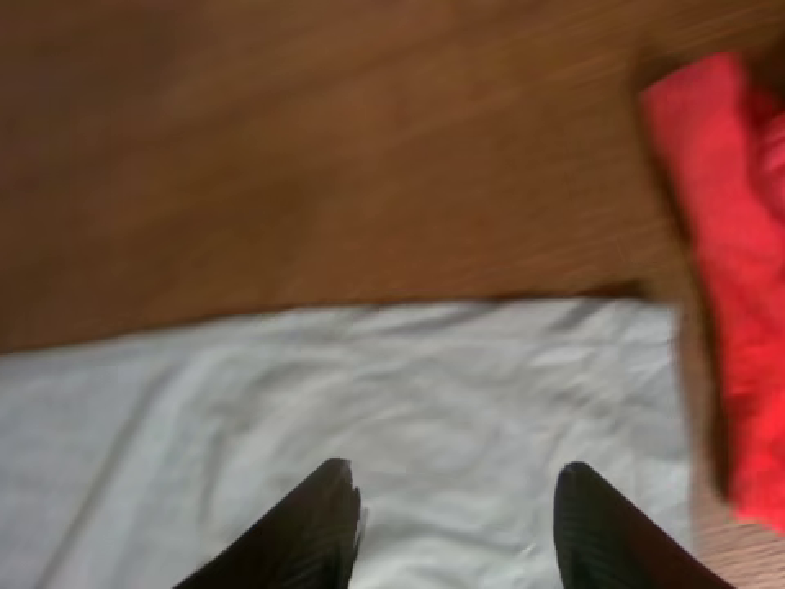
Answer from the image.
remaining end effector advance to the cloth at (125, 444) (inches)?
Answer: 5.0 inches in the pointing direction.
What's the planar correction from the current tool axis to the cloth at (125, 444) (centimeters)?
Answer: Shift 15.8 centimeters to the left and 9.9 centimeters down.
